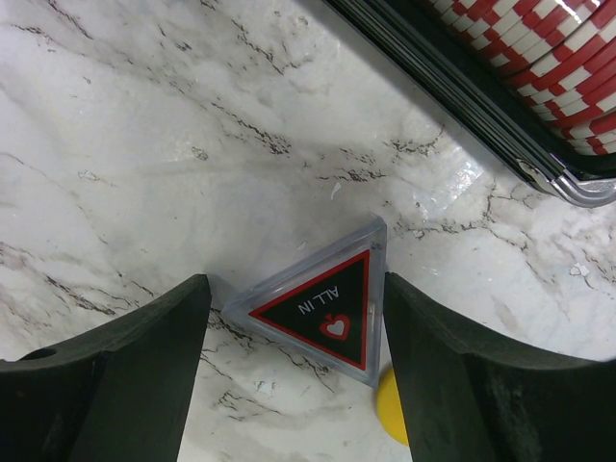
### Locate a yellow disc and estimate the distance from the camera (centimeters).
(389, 423), 17cm

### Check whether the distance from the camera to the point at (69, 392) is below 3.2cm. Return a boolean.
false

